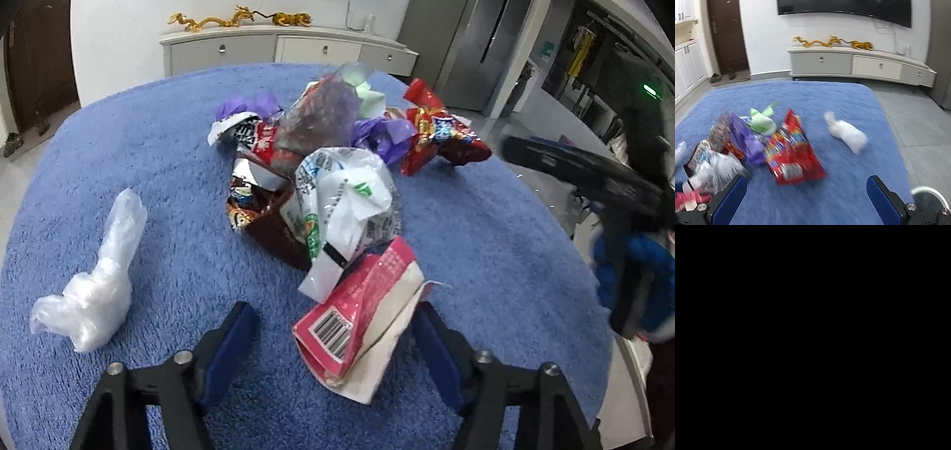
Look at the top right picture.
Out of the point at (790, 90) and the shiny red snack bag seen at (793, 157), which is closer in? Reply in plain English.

That's the shiny red snack bag seen at (793, 157).

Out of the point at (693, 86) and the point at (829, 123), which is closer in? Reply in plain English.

That's the point at (829, 123).

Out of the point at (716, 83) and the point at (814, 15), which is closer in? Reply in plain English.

That's the point at (814, 15).

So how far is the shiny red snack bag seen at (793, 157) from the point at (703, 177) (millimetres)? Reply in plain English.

Roughly 126 mm.

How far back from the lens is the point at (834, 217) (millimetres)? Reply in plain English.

I'd say 128 mm.

